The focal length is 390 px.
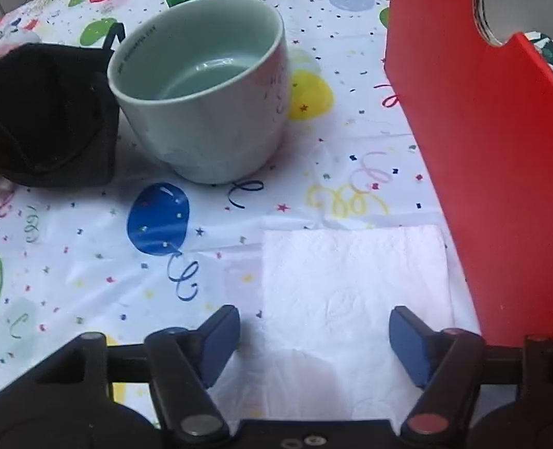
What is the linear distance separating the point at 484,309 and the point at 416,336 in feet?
0.163

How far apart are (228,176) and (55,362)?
0.412 feet

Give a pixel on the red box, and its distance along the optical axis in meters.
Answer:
(521,160), 0.099 meters

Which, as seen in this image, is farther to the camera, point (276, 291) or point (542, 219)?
point (276, 291)

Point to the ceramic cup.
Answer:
(205, 89)

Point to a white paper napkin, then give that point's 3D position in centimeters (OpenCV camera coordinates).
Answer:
(355,279), at (3.4, 2.4, 16.5)

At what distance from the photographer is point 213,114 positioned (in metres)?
0.144

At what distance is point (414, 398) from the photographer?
138 mm

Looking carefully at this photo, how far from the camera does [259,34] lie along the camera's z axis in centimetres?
17.7

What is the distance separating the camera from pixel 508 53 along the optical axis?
9.3 cm

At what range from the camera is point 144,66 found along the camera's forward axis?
17.8 centimetres

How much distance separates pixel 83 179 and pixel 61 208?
40mm

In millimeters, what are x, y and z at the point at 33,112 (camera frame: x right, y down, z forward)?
(-157, -70, 203)

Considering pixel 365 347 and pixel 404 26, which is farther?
pixel 404 26

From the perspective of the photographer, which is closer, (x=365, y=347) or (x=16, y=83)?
(x=365, y=347)

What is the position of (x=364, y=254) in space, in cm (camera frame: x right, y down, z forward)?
(3.9, 1.4, 17.0)

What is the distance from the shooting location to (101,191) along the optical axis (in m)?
0.211

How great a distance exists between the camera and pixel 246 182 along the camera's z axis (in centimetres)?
20.0

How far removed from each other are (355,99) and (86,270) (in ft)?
0.596

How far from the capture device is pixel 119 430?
2.23 inches
